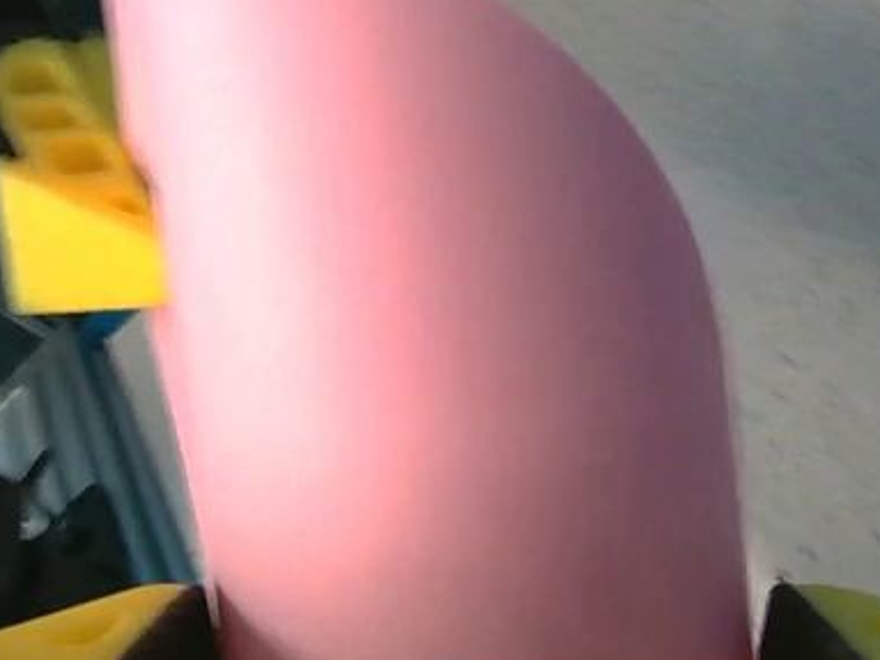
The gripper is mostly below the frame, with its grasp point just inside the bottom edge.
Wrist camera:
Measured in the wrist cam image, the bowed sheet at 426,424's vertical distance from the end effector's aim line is 0.028 metres up.
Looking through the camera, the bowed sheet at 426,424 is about 0.078 metres away.
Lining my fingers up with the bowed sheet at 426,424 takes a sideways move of 0.006 metres to the left.
